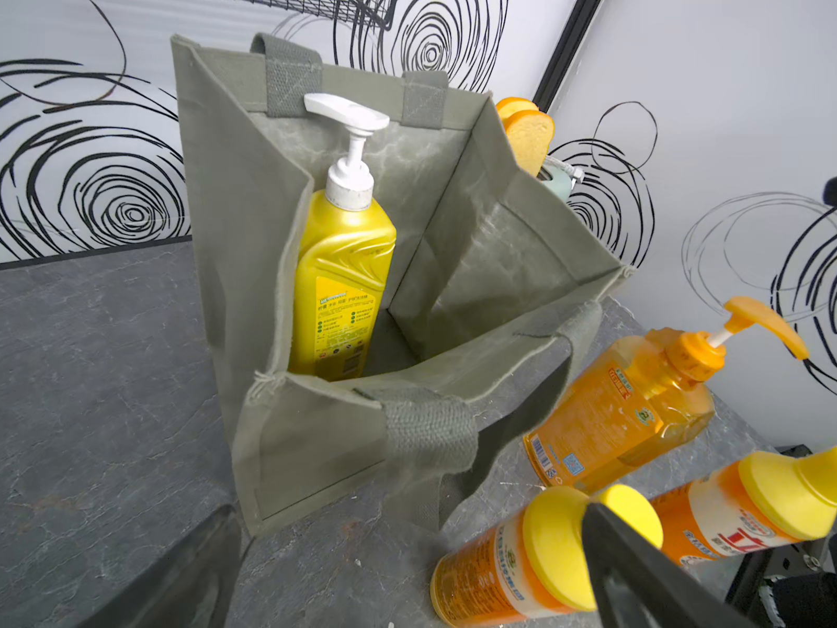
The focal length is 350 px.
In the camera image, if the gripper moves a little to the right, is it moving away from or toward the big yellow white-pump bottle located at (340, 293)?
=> away from
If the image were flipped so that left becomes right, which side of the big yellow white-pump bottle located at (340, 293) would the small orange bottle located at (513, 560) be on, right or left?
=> left
